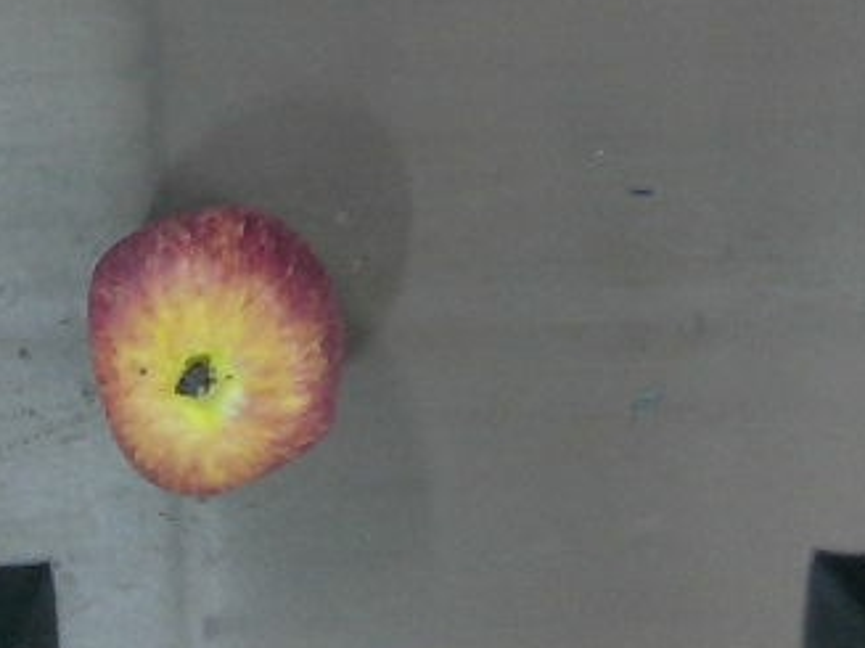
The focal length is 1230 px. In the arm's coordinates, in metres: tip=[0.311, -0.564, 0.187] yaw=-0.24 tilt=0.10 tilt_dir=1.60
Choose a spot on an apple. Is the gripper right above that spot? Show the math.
Apple: pixel (215, 350)
Going straight down, the gripper lands at: (397, 344)
Gap right in the picture ≈ -0.043 m
Gap up in the picture ≈ 0.010 m
Picture right, in the arm's axes = (cos(yaw), sin(yaw)) = (cos(-0.24), sin(-0.24)) = (0.971, -0.238)
Picture up, in the arm's axes = (-sin(yaw), cos(yaw)) = (0.238, 0.971)
Move = gap right × picture right + gap up × picture up = -0.043 × (0.971, -0.238) + 0.010 × (0.238, 0.971) = (-0.039, 0.020) m
Goal = tip + move = (0.311, -0.564) + (-0.039, 0.020) = (0.272, -0.544) m
Distance to move = √((-0.039)² + 0.020²) = 0.044 m
Lined up (within 0.02 m)? 0.044 ≥ 0.02, so no
